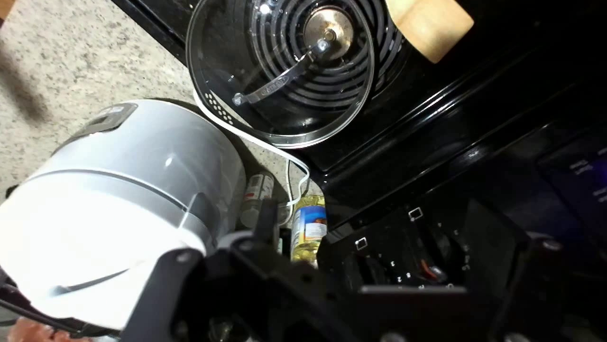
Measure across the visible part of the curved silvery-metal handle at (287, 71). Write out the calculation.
Real size ≈ 15.3 cm
Endpoints: (236, 105), (330, 44)
Size in pixels = √((330 - 236)² + (105 - 44)²) = 112 px
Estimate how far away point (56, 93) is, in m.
0.534
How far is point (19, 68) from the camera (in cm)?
51.1
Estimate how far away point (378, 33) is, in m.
0.422
